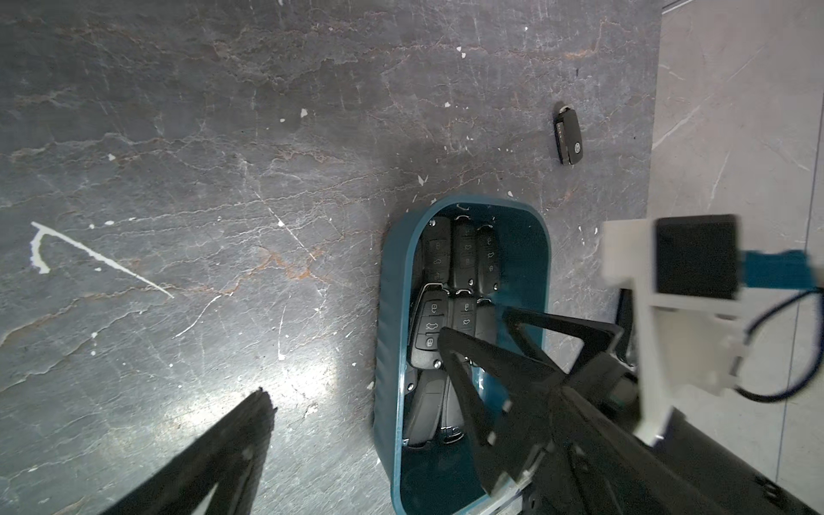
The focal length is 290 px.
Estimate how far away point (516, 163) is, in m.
0.339
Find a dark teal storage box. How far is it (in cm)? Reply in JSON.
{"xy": [433, 481], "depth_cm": 25.7}
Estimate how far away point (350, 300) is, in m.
0.243
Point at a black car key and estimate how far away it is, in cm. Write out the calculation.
Location: (487, 238)
Endpoints: (488, 225), (488, 294)
Size in pixels = 294 − 225 = 69 px
Physical size ≈ 6.8 cm
Distance from the camera = focal length × physical size / size in pixels = 290 × 6.8 / 69 = 28.6 cm
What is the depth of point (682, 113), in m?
0.535
